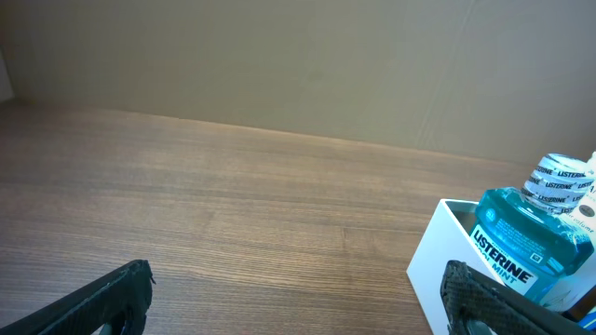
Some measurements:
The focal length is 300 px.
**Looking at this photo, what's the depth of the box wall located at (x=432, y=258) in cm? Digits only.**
28.3

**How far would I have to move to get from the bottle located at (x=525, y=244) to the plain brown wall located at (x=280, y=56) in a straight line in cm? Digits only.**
45.7

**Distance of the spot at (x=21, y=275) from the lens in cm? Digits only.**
26.4

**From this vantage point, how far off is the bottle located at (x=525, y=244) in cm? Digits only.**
22.0

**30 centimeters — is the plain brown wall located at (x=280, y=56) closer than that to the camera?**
no

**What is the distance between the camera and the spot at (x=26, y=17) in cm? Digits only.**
51.0

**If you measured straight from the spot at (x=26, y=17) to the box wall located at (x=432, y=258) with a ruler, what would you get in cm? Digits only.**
71.7

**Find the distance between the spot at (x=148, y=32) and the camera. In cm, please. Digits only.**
52.1

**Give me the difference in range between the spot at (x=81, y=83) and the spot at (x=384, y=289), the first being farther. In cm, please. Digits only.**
26.0

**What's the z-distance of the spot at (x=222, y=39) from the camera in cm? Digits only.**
52.8

